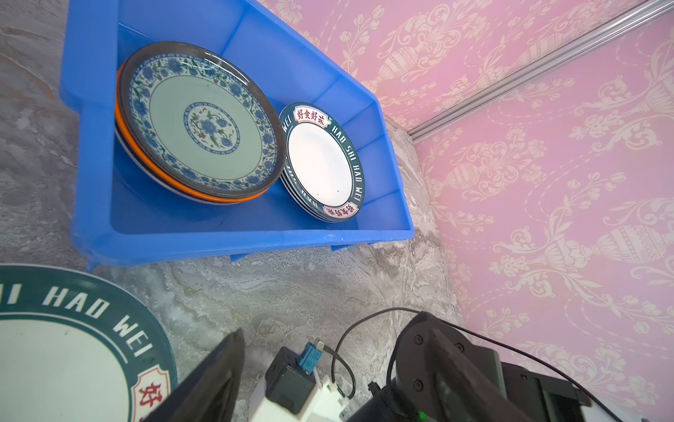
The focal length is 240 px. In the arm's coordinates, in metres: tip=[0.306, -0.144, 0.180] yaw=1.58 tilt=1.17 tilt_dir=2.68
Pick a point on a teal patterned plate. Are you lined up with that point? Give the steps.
Teal patterned plate: at (200, 116)
Spot straight below the gripper: (182, 345)
Offset right in the picture: about -0.046 m, ignoring height (the point only appears right of the landing spot because of the viewpoint)
Offset up in the picture: about 0.184 m
Picture right, in the arm's axes = (cos(yaw), sin(yaw)) = (cos(1.58), sin(1.58)) = (-0.009, 1.000)
Picture up, in the arm's axes = (-sin(yaw), cos(yaw)) = (-1.000, -0.009)
Move = offset right * picture right + offset up * picture up = -0.046 * (-0.009, 1.000) + 0.184 * (-1.000, -0.009) = (-0.184, -0.048) m
New position = tip + move = (0.306, -0.144) + (-0.184, -0.048) = (0.122, -0.192) m
Length of the move = sqrt((-0.184)^2 + (-0.048)^2) = 0.190 m
Lined up (within 0.02 m)? 0.190 >= 0.02, so no
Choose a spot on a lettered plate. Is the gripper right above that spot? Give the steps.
Lettered plate: at (87, 365)
Spot straight below the gripper: (182, 345)
Offset right in the picture: about -0.055 m
Offset up in the picture: about -0.010 m
Picture right, in the arm's axes = (cos(yaw), sin(yaw)) = (cos(1.58), sin(1.58)) = (-0.009, 1.000)
Picture up, in the arm's axes = (-sin(yaw), cos(yaw)) = (-1.000, -0.009)
Move = offset right * picture right + offset up * picture up = -0.055 * (-0.009, 1.000) + (-0.010) * (-1.000, -0.009) = (0.010, -0.055) m
New position = tip + move = (0.306, -0.144) + (0.010, -0.055) = (0.316, -0.199) m
Length of the move = sqrt(0.010^2 + (-0.055)^2) = 0.056 m
Lined up (within 0.02 m)? 0.056 >= 0.02, so no
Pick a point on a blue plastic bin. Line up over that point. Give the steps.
Blue plastic bin: at (137, 224)
Spot straight below the gripper: (182, 345)
Offset right in the picture: about -0.058 m
Offset up in the picture: about 0.081 m
Picture right, in the arm's axes = (cos(yaw), sin(yaw)) = (cos(1.58), sin(1.58)) = (-0.009, 1.000)
Picture up, in the arm's axes = (-sin(yaw), cos(yaw)) = (-1.000, -0.009)
Move = offset right * picture right + offset up * picture up = -0.058 * (-0.009, 1.000) + 0.081 * (-1.000, -0.009) = (-0.080, -0.059) m
New position = tip + move = (0.306, -0.144) + (-0.080, -0.059) = (0.226, -0.203) m
Length of the move = sqrt((-0.080)^2 + (-0.059)^2) = 0.099 m
Already lined up (within 0.02 m)? 0.099 >= 0.02, so no
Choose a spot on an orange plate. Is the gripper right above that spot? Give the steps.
Orange plate: at (160, 173)
Spot straight below the gripper: (182, 345)
Offset right in the picture: about -0.060 m
Offset up in the picture: about 0.108 m
Picture right, in the arm's axes = (cos(yaw), sin(yaw)) = (cos(1.58), sin(1.58)) = (-0.009, 1.000)
Picture up, in the arm's axes = (-sin(yaw), cos(yaw)) = (-1.000, -0.009)
Move = offset right * picture right + offset up * picture up = -0.060 * (-0.009, 1.000) + 0.108 * (-1.000, -0.009) = (-0.107, -0.061) m
New position = tip + move = (0.306, -0.144) + (-0.107, -0.061) = (0.199, -0.205) m
Length of the move = sqrt((-0.107)^2 + (-0.061)^2) = 0.123 m
Lined up (within 0.02 m)? 0.123 >= 0.02, so no
